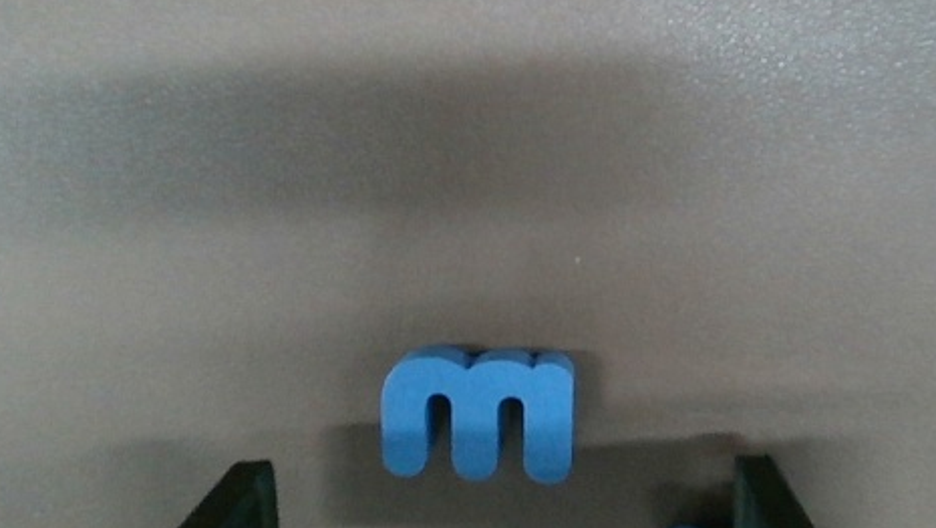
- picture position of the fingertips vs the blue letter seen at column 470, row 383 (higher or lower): lower
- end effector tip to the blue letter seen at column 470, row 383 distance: 1.2 inches
